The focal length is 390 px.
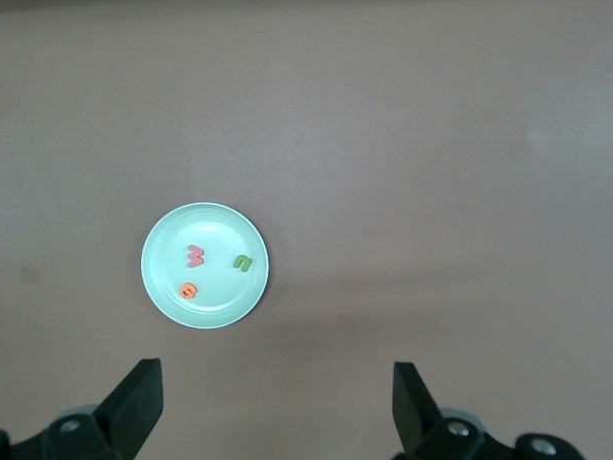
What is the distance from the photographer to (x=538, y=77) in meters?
0.619

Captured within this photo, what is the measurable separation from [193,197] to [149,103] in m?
0.166

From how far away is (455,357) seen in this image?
0.644 metres

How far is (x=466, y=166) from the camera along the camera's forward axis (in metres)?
0.627

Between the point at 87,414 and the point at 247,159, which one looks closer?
the point at 87,414

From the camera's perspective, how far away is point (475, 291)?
639 millimetres

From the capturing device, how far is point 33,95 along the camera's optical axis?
2.044 feet

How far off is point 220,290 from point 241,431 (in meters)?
0.239

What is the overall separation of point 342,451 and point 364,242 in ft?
1.159

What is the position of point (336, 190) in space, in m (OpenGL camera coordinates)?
(0.048, 0.064, -0.631)

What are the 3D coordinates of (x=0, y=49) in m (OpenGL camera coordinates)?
(-0.487, 0.288, -0.619)

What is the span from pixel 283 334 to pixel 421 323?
227 millimetres

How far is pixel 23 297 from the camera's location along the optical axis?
0.643 metres

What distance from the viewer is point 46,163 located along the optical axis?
63.0cm

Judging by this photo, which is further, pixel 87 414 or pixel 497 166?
pixel 497 166

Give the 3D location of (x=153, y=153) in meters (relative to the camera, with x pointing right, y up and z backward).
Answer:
(-0.246, 0.122, -0.629)

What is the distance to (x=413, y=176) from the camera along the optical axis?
629mm

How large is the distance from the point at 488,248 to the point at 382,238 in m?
0.175

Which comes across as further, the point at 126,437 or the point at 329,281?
the point at 329,281

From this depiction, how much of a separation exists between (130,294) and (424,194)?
506 mm

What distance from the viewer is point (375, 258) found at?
637 millimetres
